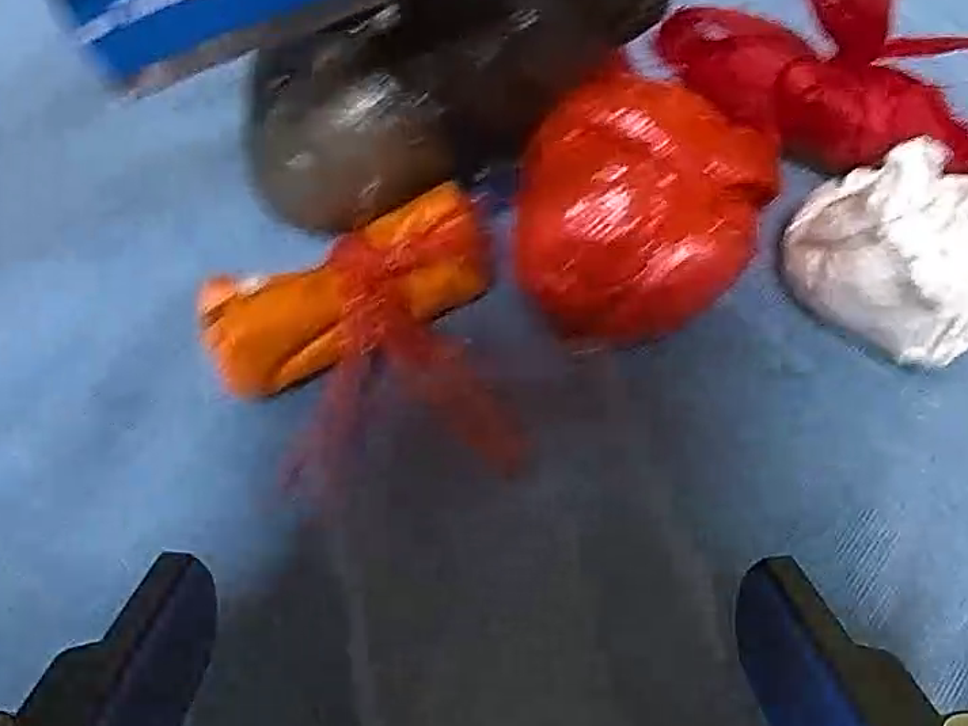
If the orange wrapper is going to bump into the red foil ball by moving sideways, it has to move which way in the picture, right or left? right
If a vertical line is drawn on the image halfway between the white wad and the red foil ball, is the white wad to its left or right? right
From the camera's view, does putting your hand on the right side of the orange wrapper and pushing move the orange wrapper toward the white wad? no
